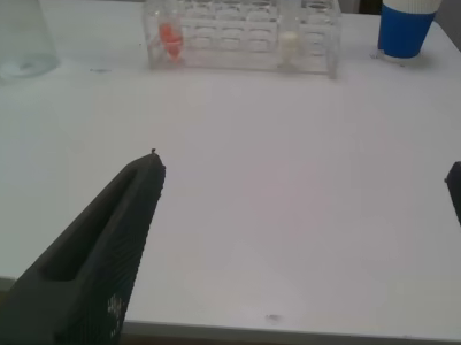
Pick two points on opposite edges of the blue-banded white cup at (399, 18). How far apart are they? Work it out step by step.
Actual size ≈ 6.4 cm
Edge pixels: (380, 17), (431, 22)
Apparent size = √((431 - 380)² + (22 - 17)²) = 51 px
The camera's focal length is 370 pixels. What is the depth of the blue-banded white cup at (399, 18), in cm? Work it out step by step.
Depth = focal length · actual size / apparent size = 370 · 6.4 / 51 = 46.4 cm
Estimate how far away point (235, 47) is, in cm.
47.9
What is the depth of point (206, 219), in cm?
29.8
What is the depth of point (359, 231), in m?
0.29
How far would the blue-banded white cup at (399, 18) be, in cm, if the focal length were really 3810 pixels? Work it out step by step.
Depth = focal length · actual size / apparent size = 3810 · 6.4 / 51 = 478.1 cm
